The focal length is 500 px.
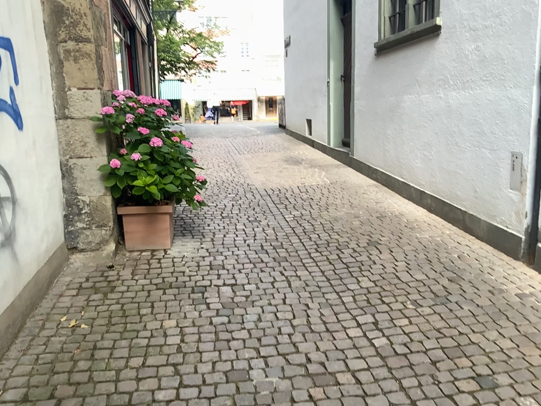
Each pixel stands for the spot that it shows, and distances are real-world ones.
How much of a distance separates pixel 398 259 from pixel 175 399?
2266mm

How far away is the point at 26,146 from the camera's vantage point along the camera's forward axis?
317cm

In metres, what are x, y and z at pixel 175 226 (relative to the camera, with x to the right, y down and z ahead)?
(-0.93, 0.23, 4.97)

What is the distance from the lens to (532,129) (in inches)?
140

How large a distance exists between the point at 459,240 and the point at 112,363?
10.1ft

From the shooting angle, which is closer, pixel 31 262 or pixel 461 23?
pixel 31 262

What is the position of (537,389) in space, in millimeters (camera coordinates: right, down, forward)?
(1225, 857, 2291)

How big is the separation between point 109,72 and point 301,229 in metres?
2.21

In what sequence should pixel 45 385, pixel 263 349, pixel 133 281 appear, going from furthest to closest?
pixel 133 281 → pixel 263 349 → pixel 45 385

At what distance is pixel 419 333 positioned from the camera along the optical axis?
2.86m

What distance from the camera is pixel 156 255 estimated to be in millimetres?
4226

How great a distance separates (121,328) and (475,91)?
340cm

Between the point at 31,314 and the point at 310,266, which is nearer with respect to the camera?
the point at 31,314

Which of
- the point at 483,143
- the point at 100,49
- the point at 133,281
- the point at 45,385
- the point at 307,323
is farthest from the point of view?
the point at 483,143

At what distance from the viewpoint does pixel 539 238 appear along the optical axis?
3.56 meters

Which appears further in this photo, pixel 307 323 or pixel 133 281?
pixel 133 281

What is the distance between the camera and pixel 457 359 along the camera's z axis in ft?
8.46

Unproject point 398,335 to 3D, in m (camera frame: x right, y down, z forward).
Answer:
(0.73, 0.75, 2.85)

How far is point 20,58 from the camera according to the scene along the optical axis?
10.3 feet

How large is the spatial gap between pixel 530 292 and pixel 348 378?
1.54 meters

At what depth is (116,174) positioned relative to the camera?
399cm

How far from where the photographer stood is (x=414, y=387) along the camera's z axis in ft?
7.79

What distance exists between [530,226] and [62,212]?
3503 millimetres
